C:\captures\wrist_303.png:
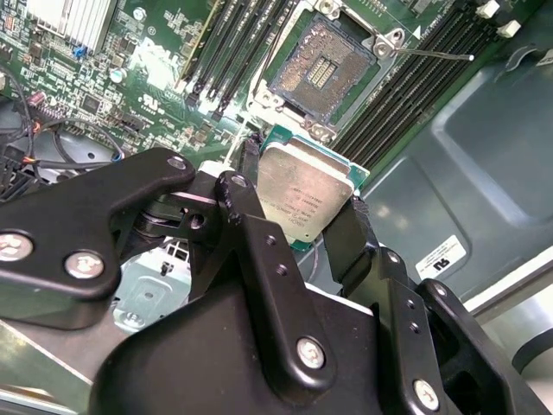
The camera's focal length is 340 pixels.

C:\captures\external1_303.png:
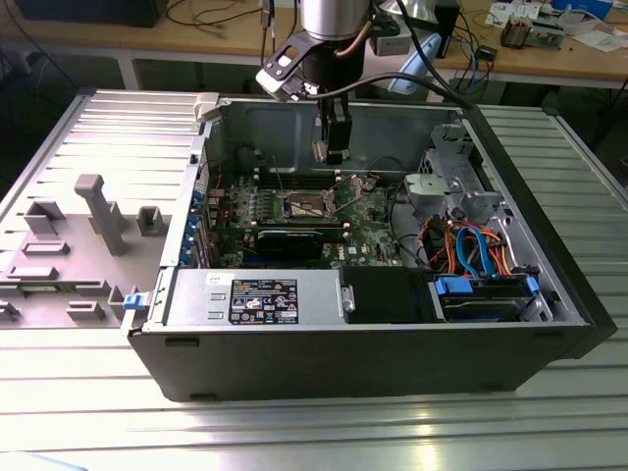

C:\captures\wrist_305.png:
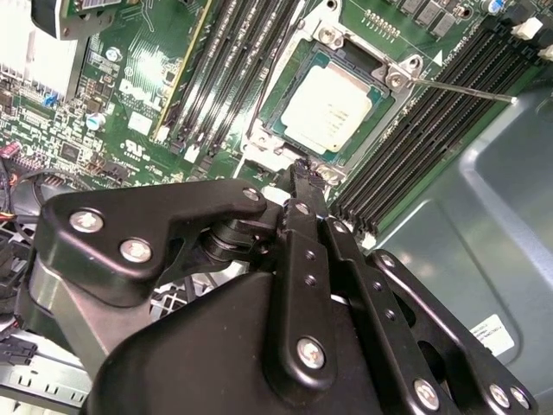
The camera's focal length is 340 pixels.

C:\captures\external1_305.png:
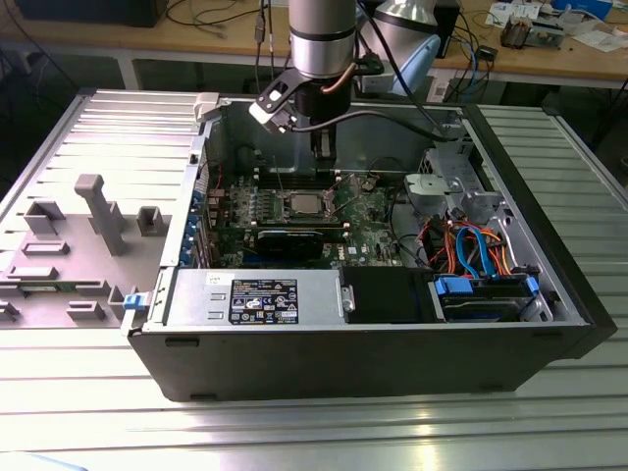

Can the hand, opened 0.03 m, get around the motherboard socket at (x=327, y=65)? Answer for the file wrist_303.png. no
